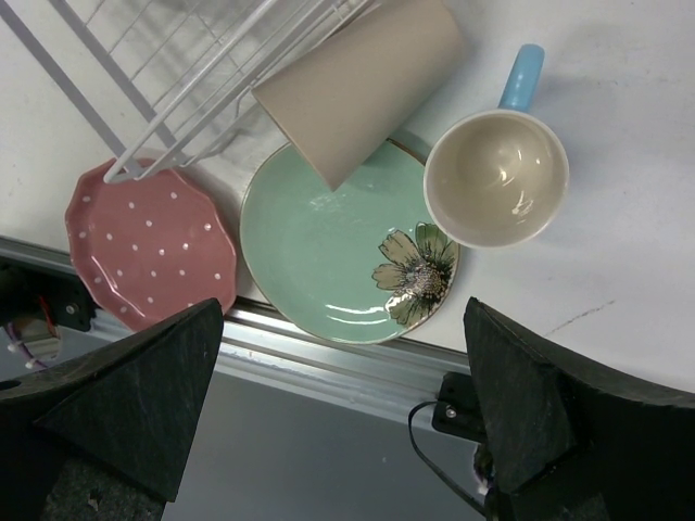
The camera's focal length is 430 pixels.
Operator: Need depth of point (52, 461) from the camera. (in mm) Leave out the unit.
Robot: 69
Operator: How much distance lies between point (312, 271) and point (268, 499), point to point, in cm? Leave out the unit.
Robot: 33.9
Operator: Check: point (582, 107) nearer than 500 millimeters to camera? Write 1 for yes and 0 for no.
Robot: 1
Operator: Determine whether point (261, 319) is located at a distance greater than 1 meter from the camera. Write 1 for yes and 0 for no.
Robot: 0
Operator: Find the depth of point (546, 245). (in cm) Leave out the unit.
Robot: 35.7
